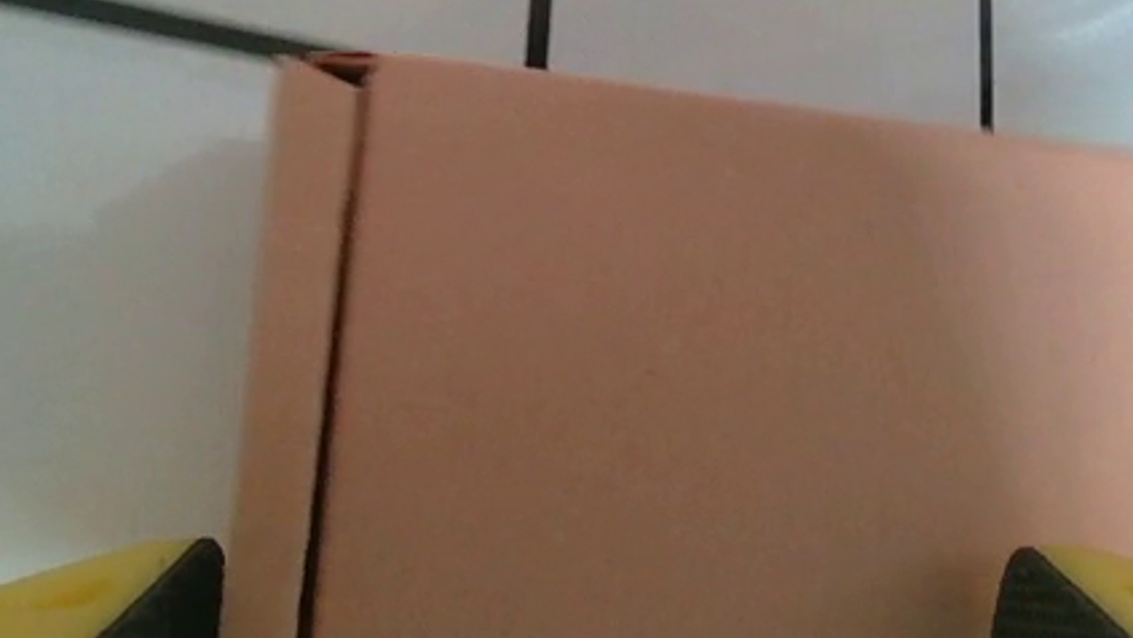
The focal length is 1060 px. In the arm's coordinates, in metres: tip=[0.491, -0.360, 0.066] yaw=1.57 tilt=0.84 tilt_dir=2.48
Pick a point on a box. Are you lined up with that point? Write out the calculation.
Box: pixel (665, 416)
Where the gripper would land if it went straight down: (621, 593)
Offset right in the picture: about 0.001 m
Offset up in the picture: about 0.016 m
Picture right, in the arm's axes = (cos(yaw), sin(yaw)) = (cos(1.57), sin(1.57)) = (0.001, 1.000)
Picture up, in the arm's axes = (-sin(yaw), cos(yaw)) = (-1.000, 0.001)
Move = offset right * picture right + offset up * picture up = 0.001 * (0.001, 1.000) + 0.016 * (-1.000, 0.001) = (-0.016, 0.001) m
New position = tip + move = (0.491, -0.360) + (-0.016, 0.001) = (0.475, -0.359) m
Distance to move = sqrt((-0.016)^2 + 0.001^2) = 0.016 m
Lined up (within 0.02 m)? 0.016 < 0.02, so yes
